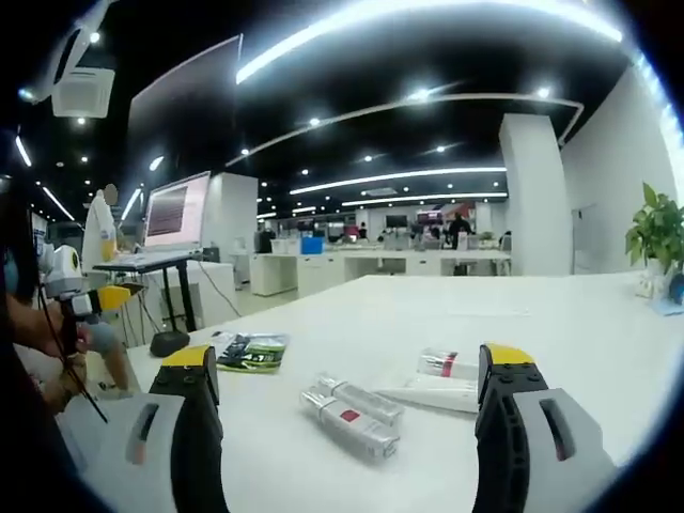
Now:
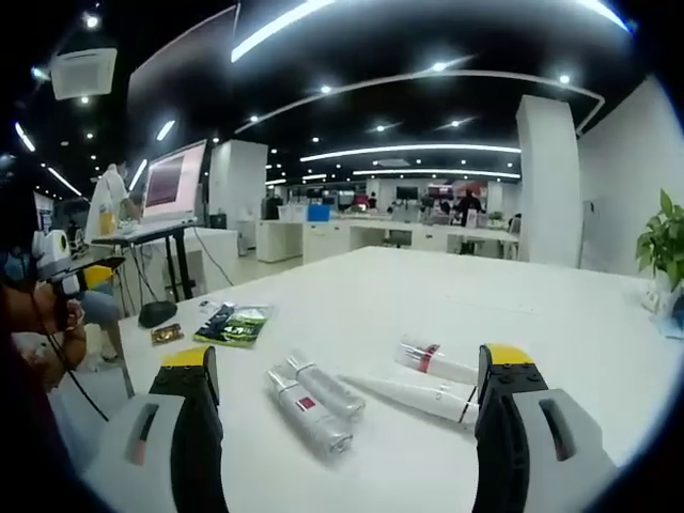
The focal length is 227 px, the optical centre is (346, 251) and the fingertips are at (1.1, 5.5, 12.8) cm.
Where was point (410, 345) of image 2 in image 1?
[433, 356]
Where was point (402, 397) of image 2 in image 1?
[432, 400]
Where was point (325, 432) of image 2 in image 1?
[374, 438]
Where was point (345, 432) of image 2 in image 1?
[393, 435]
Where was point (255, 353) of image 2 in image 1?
[282, 377]
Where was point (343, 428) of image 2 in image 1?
[390, 432]
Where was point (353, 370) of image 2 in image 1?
[379, 384]
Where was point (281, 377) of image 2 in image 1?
[317, 396]
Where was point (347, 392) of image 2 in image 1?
[385, 402]
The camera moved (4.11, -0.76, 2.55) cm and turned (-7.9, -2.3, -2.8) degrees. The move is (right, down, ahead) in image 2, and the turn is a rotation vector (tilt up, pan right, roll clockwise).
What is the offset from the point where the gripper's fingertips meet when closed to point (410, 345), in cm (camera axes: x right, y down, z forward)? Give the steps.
In image 1: (433, 356)
Lens distortion: too large to triangulate
Depth by eye: about 26.3 cm
Right of the camera: about 8.2 cm
Down from the camera: about 12.0 cm
From the fingertips = (right, down, depth) - fingertips = (8.2, 12.0, 26.3) - (1.1, 5.5, 12.8) = (7.1, 6.5, 13.5) cm
Between the fingers? no
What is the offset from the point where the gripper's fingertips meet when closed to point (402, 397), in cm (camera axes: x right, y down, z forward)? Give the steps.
In image 1: (432, 400)
Lens distortion: too large to triangulate
Depth by eye: about 19.8 cm
Right of the camera: about 5.9 cm
Down from the camera: about 15.4 cm
From the fingertips = (right, down, depth) - fingertips = (5.9, 15.4, 19.8) - (1.1, 5.5, 12.8) = (4.8, 9.9, 7.0) cm
Between the fingers? no
